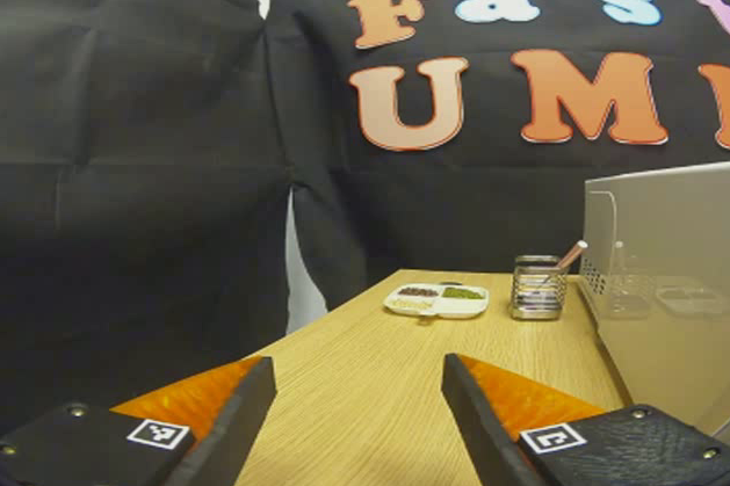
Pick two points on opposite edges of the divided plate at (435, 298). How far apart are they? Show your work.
Real size ≈ 17.4 cm
Edges: (384, 299), (489, 302)
Size in pixels = √((489 − 384)² + (302 − 299)²) = 105 px
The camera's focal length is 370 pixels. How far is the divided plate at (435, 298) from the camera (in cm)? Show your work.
Distance = focal length × real size / size in pixels = 370 × 17.4 / 105 = 61.3 cm
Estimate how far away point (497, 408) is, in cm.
9.6
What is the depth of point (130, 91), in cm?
67.4
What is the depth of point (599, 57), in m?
0.715
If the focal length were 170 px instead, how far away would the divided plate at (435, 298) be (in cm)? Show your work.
Distance = focal length × real size / size in pixels = 170 × 17.4 / 105 = 28.2 cm
